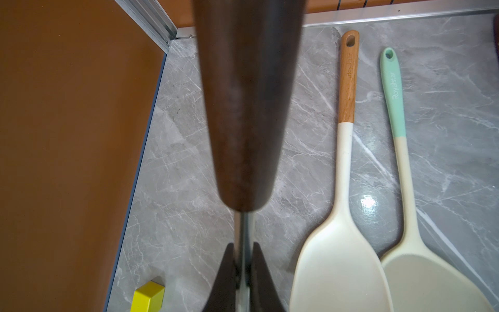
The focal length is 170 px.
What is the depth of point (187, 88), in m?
0.319
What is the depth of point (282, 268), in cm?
22.6
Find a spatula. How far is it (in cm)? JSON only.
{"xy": [428, 287], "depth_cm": 18.4}
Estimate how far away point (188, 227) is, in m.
0.272
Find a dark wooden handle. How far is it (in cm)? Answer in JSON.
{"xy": [349, 55], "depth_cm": 23.1}
